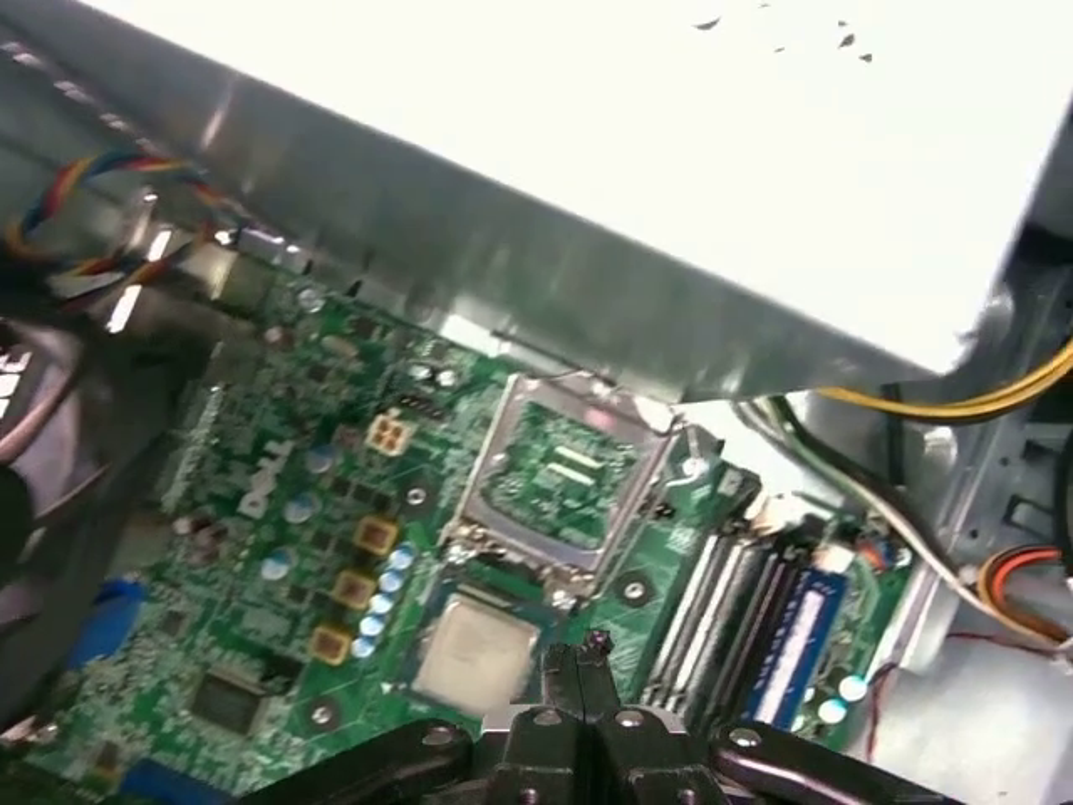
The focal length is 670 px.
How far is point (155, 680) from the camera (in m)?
0.209
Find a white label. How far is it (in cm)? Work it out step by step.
Position in the image: (262, 482)
Opposite edges: (249, 515), (280, 442)
Size in the image = √((280 - 249)² + (515 - 442)²) = 79 px
True size ≈ 2.5 cm
Distance from the camera = focal length · true size / size in the image = 670 · 2.5 / 79 = 21.2 cm
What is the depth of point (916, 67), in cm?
7.1
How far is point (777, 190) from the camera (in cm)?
7.1
